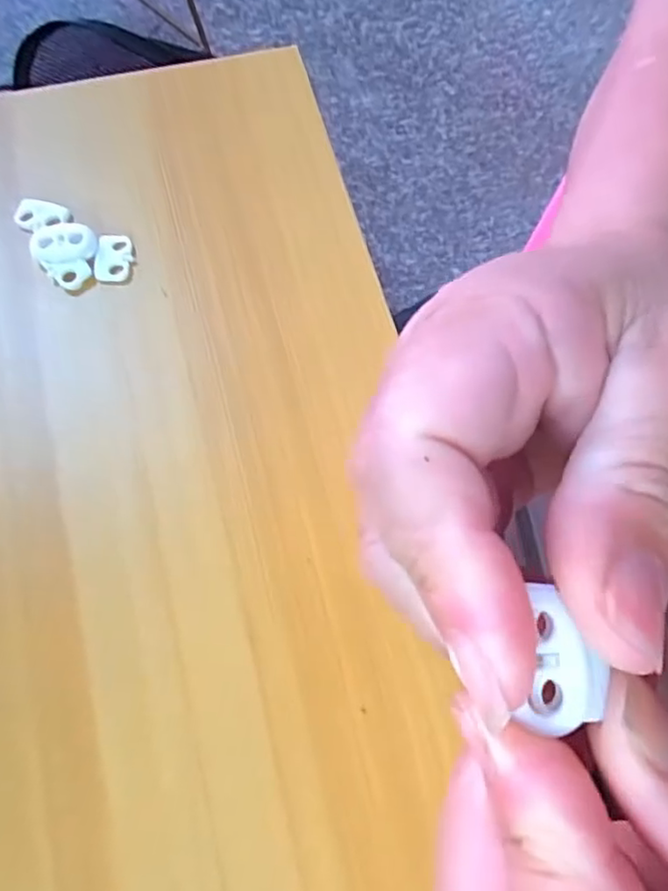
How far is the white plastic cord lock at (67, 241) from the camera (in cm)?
22.0
